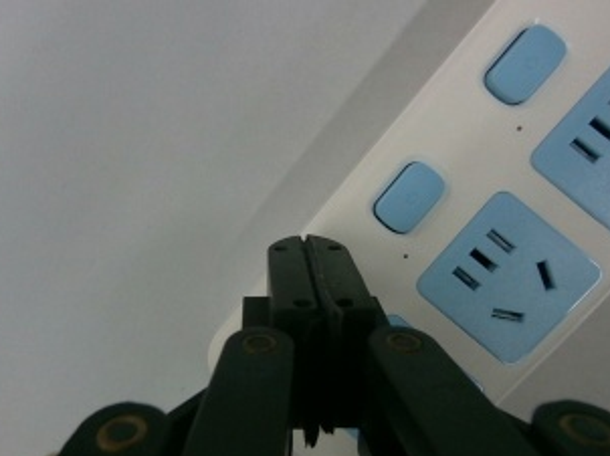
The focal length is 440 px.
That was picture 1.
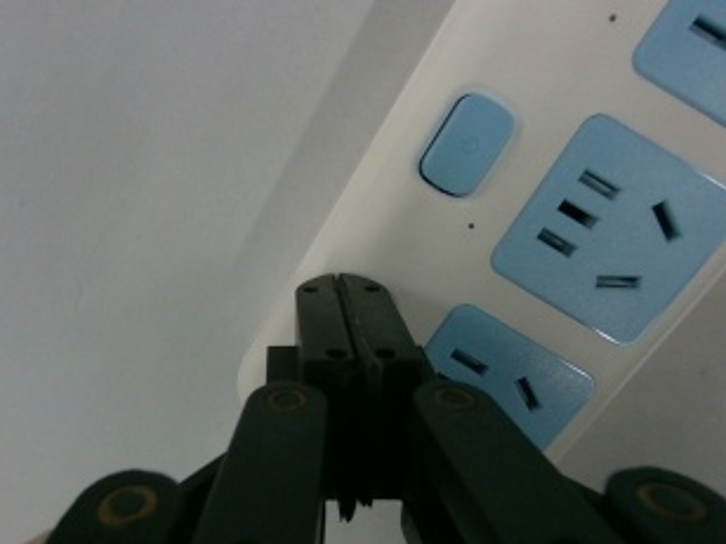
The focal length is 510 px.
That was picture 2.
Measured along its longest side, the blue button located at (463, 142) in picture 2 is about 1.8 centimetres.
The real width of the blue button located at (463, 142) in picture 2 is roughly 1.2 centimetres.
